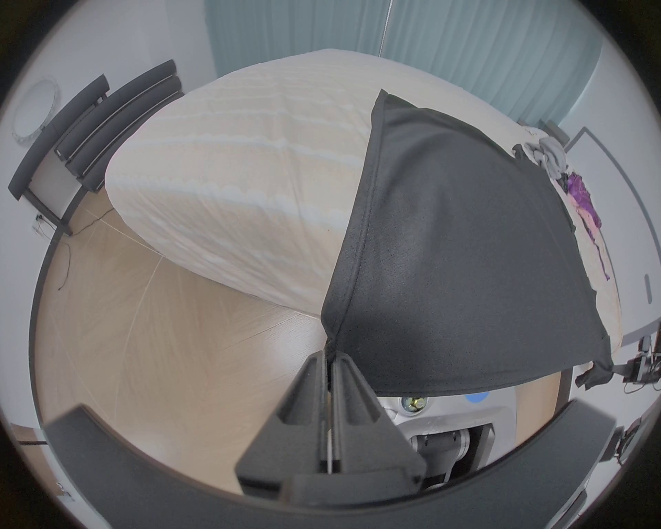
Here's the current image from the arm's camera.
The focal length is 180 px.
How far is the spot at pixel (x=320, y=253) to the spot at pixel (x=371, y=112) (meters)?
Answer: approx 0.256 m
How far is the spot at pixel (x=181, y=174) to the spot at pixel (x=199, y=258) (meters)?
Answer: approx 0.179 m
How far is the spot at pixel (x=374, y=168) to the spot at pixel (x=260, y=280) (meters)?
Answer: approx 0.238 m
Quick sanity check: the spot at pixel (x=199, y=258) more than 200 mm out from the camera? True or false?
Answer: True.
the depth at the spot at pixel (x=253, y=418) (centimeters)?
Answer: It's roughly 39.1 cm from the lens.
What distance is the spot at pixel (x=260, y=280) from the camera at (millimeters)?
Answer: 289 mm or so.
